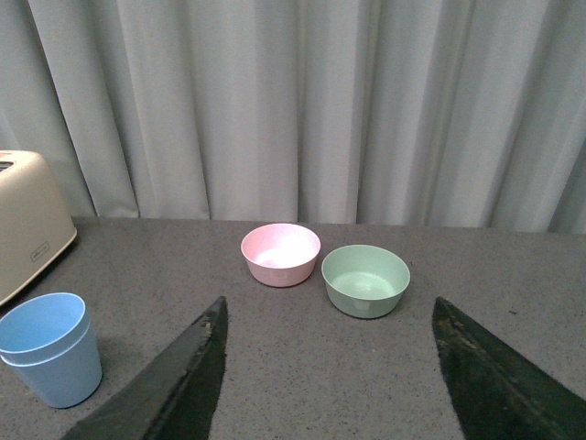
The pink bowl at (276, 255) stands 48 millimetres high.
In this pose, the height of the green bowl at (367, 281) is 48 millimetres.
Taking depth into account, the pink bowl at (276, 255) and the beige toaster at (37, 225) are 364 millimetres apart.
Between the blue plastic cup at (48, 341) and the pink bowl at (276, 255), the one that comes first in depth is the blue plastic cup.
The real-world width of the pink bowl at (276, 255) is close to 112 millimetres.
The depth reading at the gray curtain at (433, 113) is 608 millimetres.
